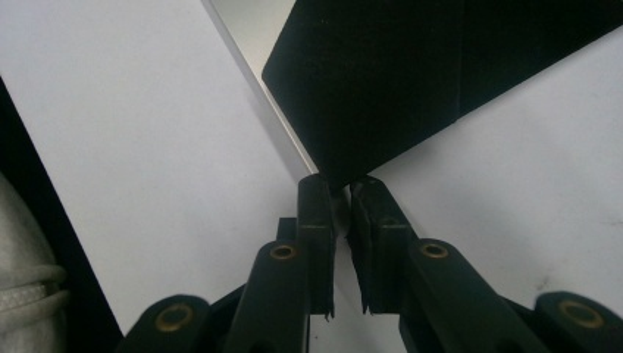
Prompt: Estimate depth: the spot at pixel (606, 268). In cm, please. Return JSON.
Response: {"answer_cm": 10.8}

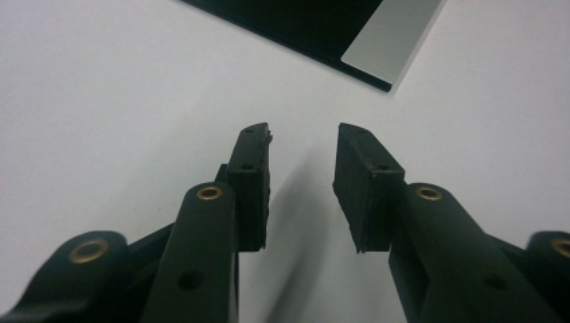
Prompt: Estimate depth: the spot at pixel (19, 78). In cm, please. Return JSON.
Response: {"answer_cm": 14.4}

